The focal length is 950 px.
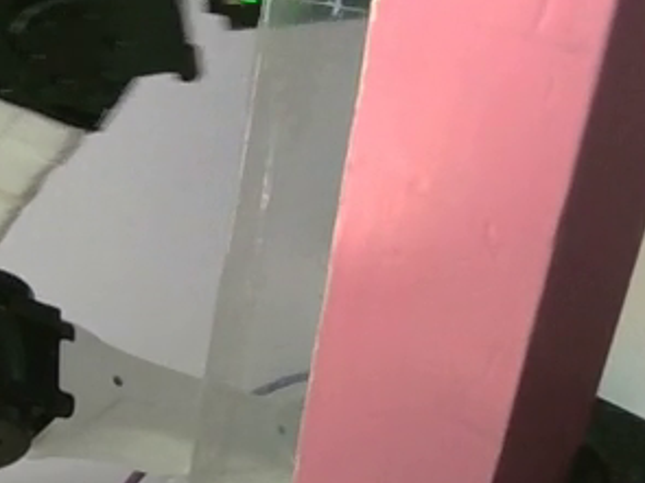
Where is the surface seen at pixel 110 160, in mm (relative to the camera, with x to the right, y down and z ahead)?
(-196, -75, 862)

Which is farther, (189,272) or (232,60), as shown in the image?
(189,272)

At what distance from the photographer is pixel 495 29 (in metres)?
0.079

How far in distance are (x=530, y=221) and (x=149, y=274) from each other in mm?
855

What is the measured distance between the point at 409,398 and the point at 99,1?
23.2 centimetres

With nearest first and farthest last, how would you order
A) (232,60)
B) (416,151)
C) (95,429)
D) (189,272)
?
(416,151) → (95,429) → (232,60) → (189,272)

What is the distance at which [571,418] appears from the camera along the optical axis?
90 millimetres

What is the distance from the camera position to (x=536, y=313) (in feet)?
0.266

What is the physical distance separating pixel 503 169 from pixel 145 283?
0.858 metres

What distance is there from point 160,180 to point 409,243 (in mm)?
810

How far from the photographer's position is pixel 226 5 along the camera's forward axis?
31.2 centimetres

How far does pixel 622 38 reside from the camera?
0.242ft

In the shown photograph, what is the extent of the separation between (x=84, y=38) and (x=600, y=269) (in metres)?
0.249

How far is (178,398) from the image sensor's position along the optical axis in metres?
0.540

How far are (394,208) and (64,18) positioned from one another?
232 millimetres

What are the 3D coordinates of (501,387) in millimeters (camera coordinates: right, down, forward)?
(15, 13, 84)

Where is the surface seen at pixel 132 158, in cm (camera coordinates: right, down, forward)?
(-17.7, -7.7, 86.6)

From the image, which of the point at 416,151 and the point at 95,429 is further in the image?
the point at 95,429

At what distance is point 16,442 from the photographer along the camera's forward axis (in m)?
0.462

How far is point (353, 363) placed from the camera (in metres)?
0.094

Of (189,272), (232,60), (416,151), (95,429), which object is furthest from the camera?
(189,272)

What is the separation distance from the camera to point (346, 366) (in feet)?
0.312
